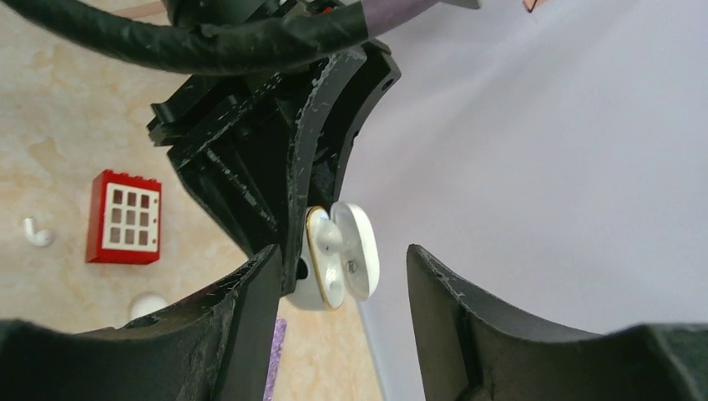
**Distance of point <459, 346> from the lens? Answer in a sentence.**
Seen from the camera, point <459, 346> lies at a depth of 8.0cm.

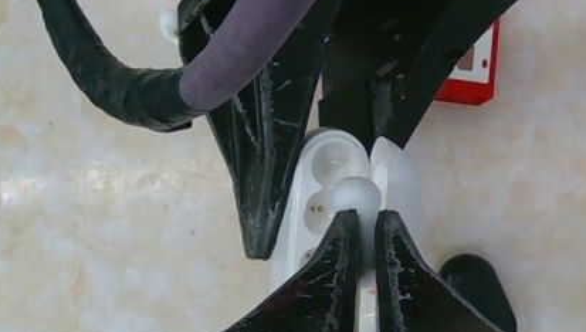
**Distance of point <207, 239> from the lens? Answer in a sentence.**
Seen from the camera, point <207, 239> lies at a depth of 39.2cm.

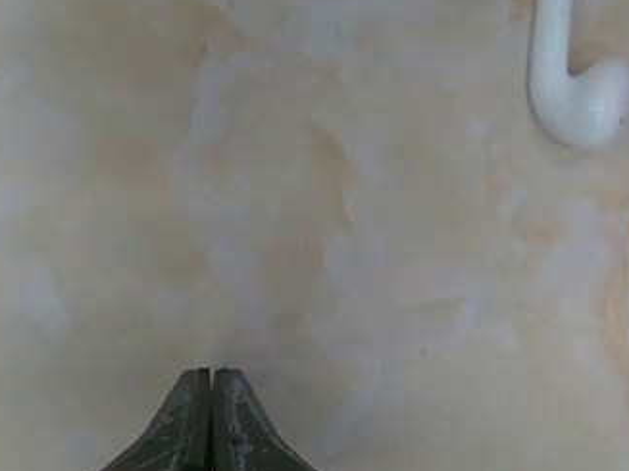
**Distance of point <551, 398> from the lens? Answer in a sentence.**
Seen from the camera, point <551, 398> lies at a depth of 17.7cm.

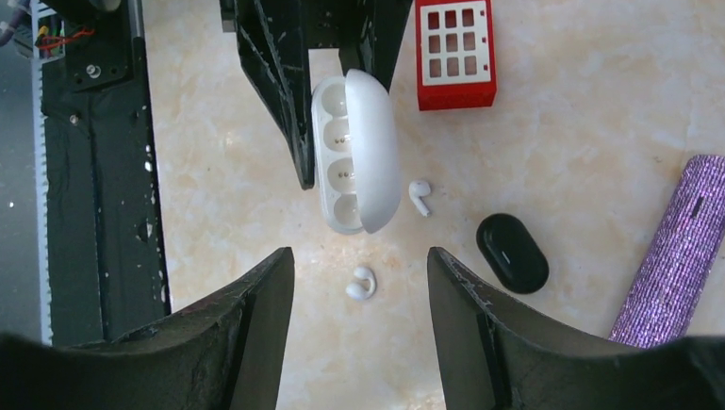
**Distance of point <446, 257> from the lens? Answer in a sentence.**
Seen from the camera, point <446, 257> lies at a depth of 13.2cm.

